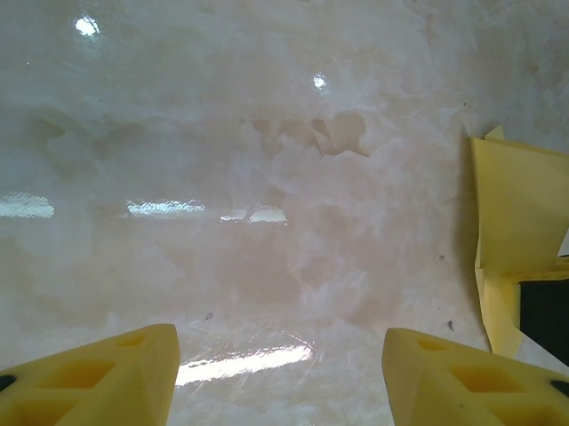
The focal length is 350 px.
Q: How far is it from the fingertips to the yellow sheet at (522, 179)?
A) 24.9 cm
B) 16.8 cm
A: A)
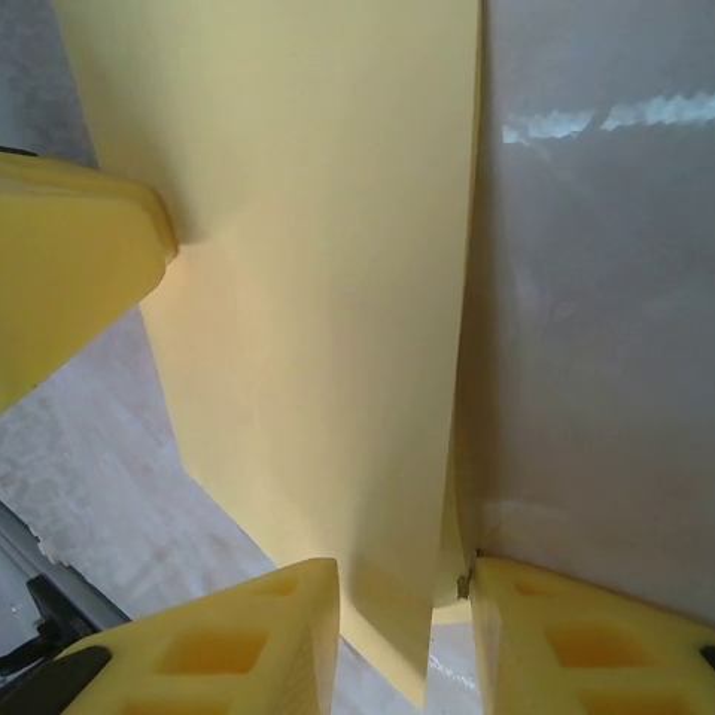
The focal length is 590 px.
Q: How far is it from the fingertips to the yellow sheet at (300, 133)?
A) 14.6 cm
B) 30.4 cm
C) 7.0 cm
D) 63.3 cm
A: C)
